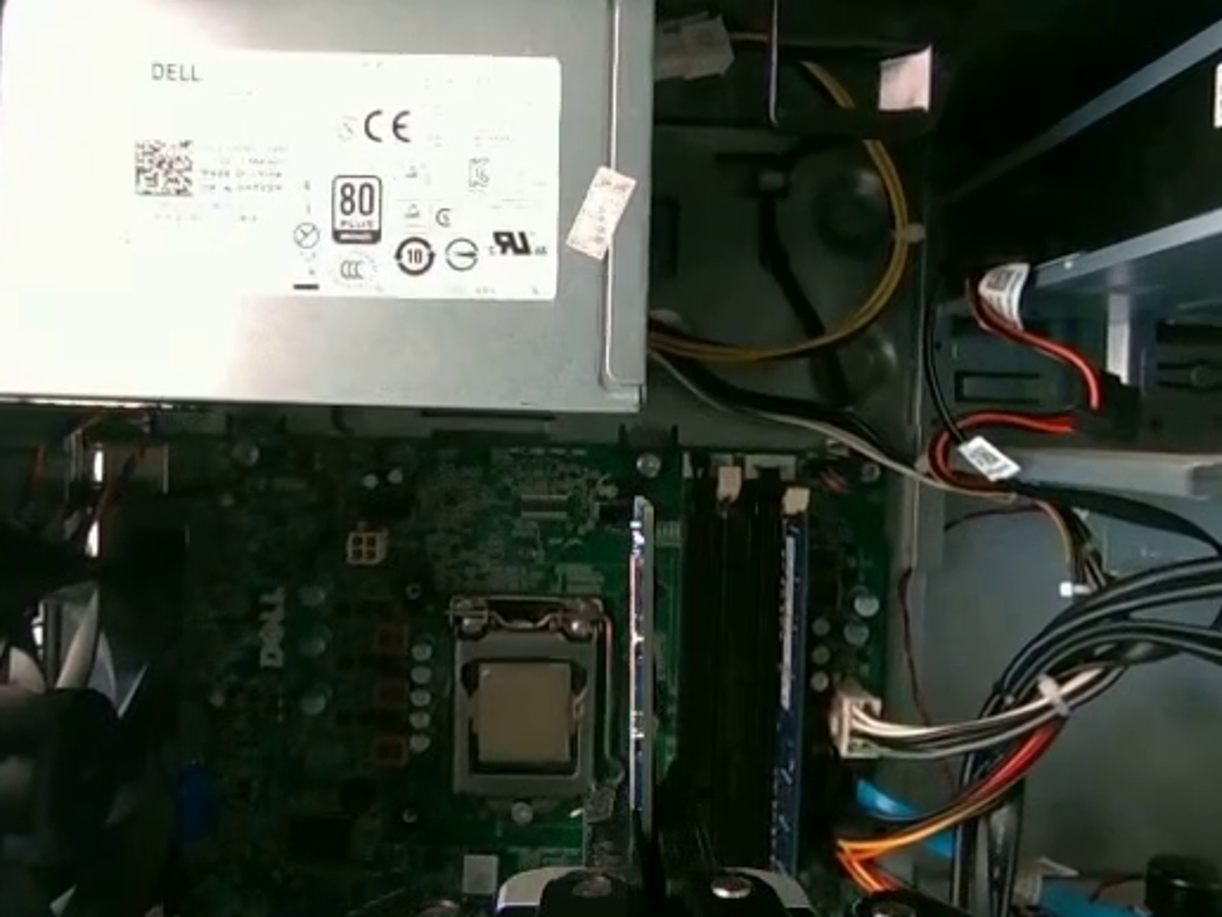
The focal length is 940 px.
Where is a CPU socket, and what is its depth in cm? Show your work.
Position in the image: (526, 650)
Edges: (529, 598), (529, 797)
Size in the image = 797 − 598 = 199 px
True size ≈ 6.5 cm
Depth = focal length × true size ÷ size in the image = 940 × 6.5 ÷ 199 = 30.7 cm
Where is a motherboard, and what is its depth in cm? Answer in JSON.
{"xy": [448, 657], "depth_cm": 30.7}
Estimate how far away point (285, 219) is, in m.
0.16
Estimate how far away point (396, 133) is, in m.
0.16
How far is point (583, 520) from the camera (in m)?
0.31
